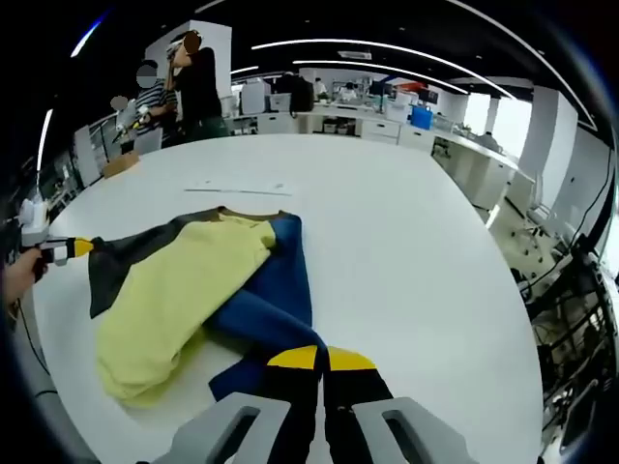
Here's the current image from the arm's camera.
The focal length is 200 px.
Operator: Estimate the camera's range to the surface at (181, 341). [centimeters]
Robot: 14.3 centimeters
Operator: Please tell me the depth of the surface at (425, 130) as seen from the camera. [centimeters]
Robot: 165.9 centimeters
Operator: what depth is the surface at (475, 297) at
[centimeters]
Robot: 22.2 centimeters
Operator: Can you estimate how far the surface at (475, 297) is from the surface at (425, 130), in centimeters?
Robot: 214.8 centimeters
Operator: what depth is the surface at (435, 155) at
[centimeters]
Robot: 305.0 centimeters
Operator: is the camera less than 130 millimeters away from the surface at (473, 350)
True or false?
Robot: false
